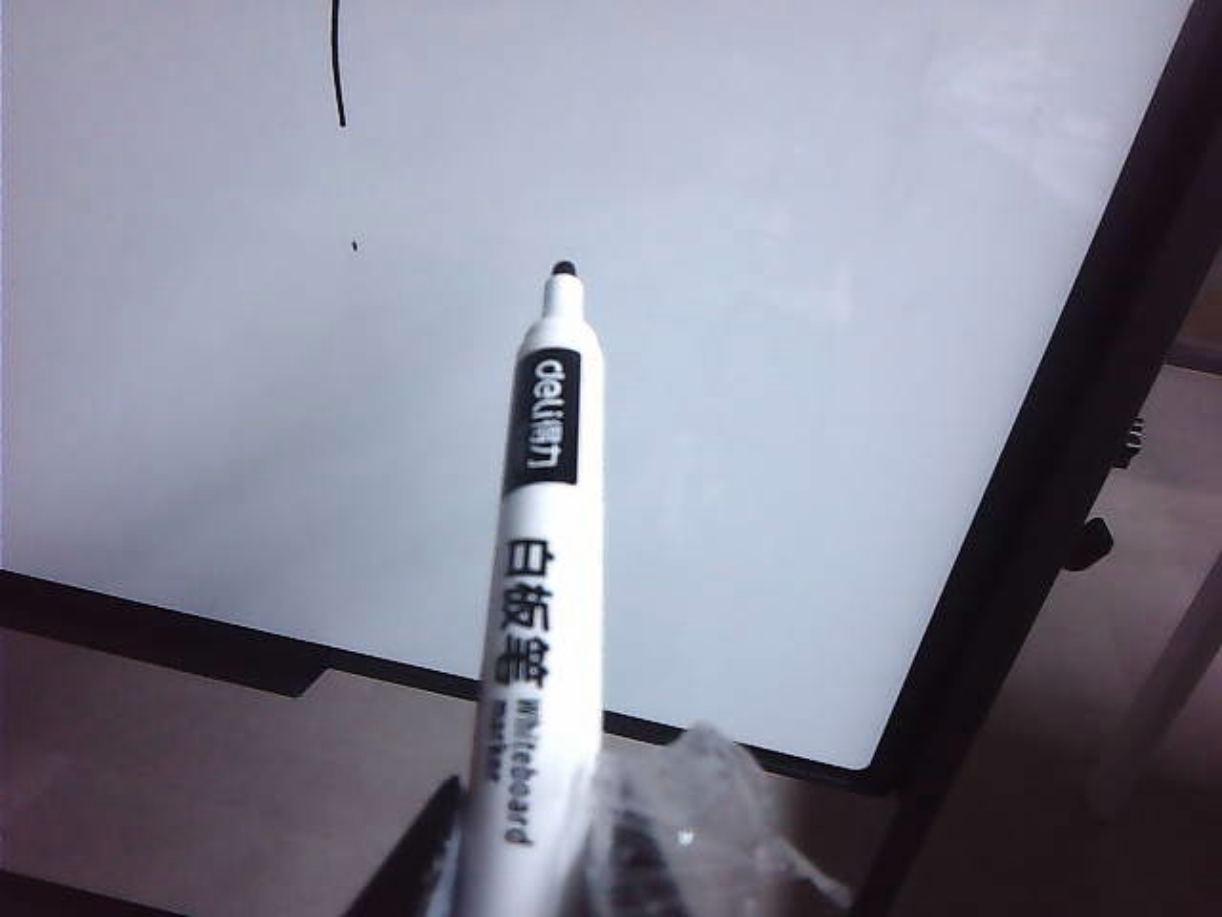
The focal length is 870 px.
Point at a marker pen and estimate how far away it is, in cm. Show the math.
Location: (541, 688)
Endpoints: (492, 586), (602, 599)
Size in pixels = √((602 − 492)² + (599 − 586)²) = 111 px
Physical size ≈ 1.3 cm
Distance from the camera = focal length × physical size / size in pixels = 870 × 1.3 / 111 = 10.2 cm
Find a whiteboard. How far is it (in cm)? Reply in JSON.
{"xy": [825, 211], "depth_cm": 33.2}
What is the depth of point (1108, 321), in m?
0.323
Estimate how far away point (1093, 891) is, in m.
1.232
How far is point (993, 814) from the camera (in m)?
1.324
